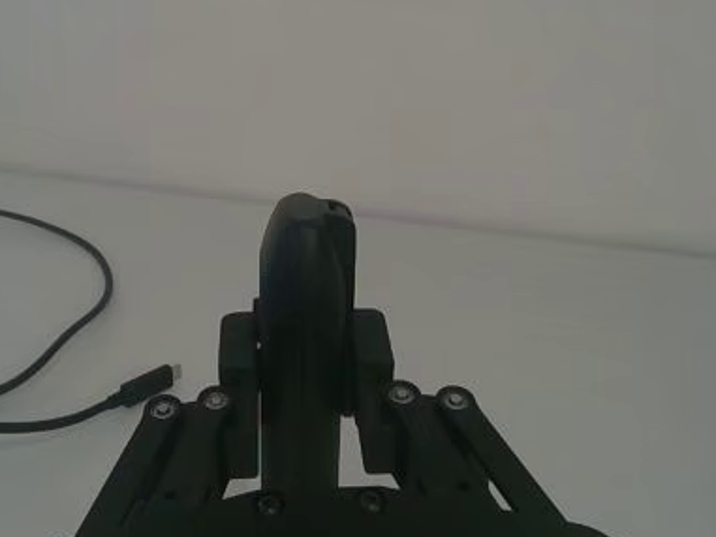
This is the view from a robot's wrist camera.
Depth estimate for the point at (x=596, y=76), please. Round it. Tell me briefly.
The point at (x=596, y=76) sits about 49 centimeters away.
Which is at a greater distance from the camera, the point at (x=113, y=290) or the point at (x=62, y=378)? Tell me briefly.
The more distant is the point at (x=113, y=290).
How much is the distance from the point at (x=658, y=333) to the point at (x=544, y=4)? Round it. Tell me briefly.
The distance is about 21 centimeters.
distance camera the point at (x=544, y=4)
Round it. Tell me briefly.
47 centimeters, roughly.
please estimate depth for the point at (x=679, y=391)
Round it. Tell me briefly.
Approximately 39 centimeters.
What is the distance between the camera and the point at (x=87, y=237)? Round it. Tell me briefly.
The camera is 48 centimeters from the point at (x=87, y=237).
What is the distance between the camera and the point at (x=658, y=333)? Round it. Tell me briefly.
43 centimeters.
